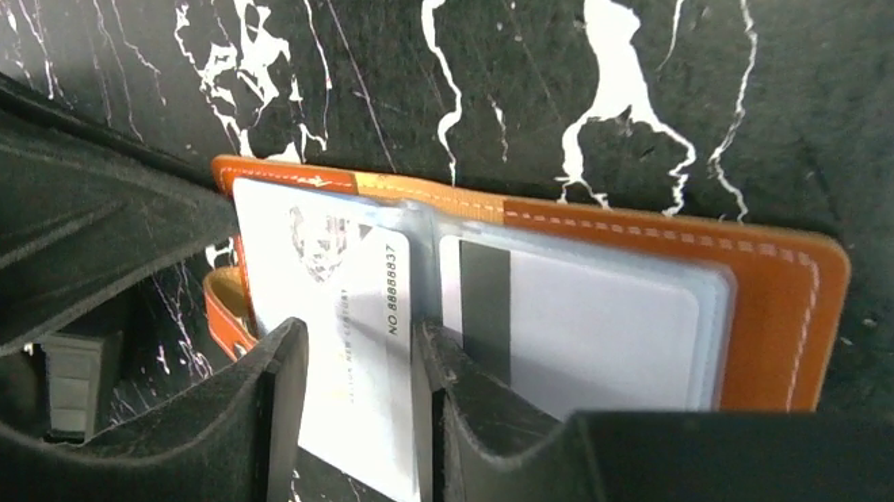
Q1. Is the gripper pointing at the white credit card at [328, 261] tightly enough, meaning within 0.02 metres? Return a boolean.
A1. true

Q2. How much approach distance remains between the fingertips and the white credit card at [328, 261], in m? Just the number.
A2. 0.017

